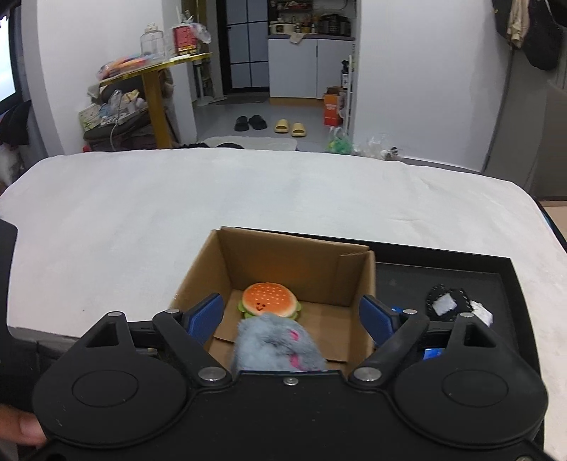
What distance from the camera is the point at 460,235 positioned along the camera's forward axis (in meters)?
0.390

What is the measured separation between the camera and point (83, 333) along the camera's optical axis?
0.840ft

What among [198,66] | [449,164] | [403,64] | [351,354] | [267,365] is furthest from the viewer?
[198,66]

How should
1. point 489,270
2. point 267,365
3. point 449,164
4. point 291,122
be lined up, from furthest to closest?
1. point 291,122
2. point 449,164
3. point 489,270
4. point 267,365

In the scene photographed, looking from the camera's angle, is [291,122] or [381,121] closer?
[381,121]

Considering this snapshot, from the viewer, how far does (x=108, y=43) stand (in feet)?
3.365

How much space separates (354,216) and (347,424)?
1.347 feet

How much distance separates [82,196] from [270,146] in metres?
1.261

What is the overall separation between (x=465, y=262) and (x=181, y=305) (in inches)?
13.84

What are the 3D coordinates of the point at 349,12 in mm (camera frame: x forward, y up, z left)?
(1963, 2275, -609)

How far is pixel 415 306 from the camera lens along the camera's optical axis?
287 mm

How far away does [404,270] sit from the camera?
0.328 metres

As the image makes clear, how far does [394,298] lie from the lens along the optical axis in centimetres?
29.9

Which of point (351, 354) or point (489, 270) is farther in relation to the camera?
point (489, 270)

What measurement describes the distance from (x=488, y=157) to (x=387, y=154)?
28.23 inches

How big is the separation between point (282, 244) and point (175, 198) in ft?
1.102

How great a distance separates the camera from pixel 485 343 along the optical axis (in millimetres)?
65

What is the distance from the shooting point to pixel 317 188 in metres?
0.502

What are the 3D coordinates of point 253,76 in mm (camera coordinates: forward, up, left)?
(2744, 1876, 441)

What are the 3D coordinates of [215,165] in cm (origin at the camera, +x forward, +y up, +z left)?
(58.3, 16.0, 17.4)

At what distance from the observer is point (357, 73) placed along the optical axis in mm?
1202

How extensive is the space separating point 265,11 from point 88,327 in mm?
3199

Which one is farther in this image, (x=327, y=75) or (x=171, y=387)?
(x=327, y=75)
